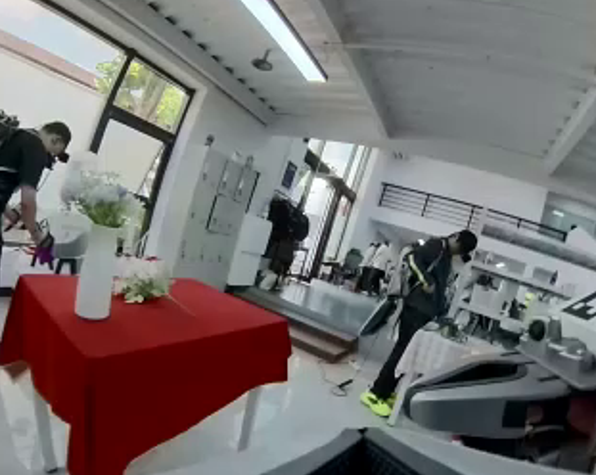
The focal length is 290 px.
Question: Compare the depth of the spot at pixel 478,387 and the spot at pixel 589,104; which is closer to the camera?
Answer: the spot at pixel 478,387

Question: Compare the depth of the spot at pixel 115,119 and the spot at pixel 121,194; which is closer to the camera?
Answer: the spot at pixel 121,194

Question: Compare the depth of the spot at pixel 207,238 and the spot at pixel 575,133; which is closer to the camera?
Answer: the spot at pixel 575,133

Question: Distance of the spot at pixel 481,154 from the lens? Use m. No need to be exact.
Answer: 3.0 m

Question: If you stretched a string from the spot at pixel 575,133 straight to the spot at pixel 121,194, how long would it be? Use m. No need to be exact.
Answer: 3.0 m

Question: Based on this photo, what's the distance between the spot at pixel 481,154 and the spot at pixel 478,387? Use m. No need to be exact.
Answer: 3.7 m

